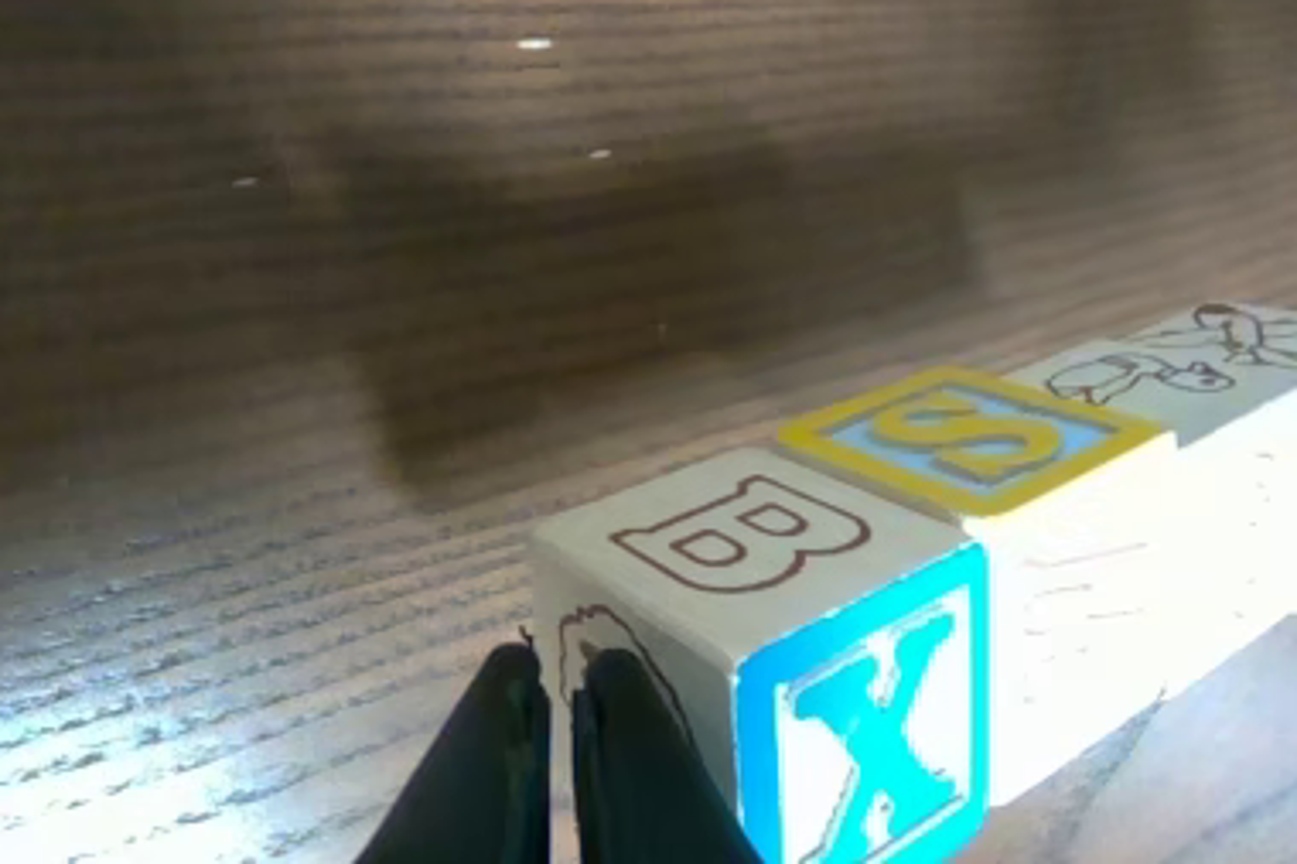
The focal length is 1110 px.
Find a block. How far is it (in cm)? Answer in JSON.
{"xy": [800, 599], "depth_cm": 8.7}
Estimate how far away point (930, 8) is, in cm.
19.4
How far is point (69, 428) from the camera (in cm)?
12.0
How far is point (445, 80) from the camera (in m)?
0.14
